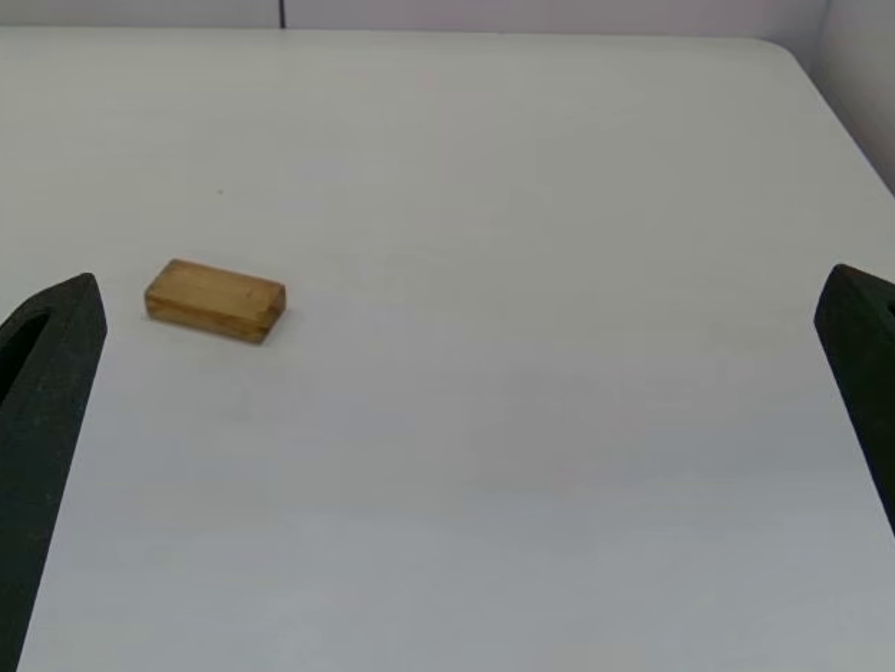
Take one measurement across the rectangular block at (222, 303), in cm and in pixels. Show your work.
Real size ≈ 6.0 cm
Edges: (149, 285), (280, 317)
Apparent size = √((280 − 149)² + (317 − 285)²) = 135 px
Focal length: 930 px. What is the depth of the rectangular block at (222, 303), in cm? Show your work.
Distance from the camera = focal length × real size / apparent size = 930 × 6.0 / 135 = 41.3 cm
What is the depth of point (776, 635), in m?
0.292
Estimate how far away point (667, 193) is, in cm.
50.1
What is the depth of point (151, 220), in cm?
48.0
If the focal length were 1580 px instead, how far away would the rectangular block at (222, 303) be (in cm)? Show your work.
Distance from the camera = focal length × real size / apparent size = 1580 × 6.0 / 135 = 70.2 cm
